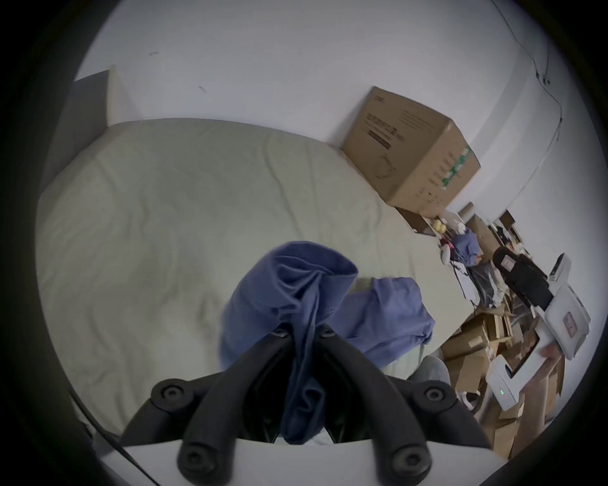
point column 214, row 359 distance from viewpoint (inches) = 8
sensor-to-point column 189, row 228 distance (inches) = 12
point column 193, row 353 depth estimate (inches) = 7
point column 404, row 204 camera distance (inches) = 31
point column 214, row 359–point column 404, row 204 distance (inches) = 36
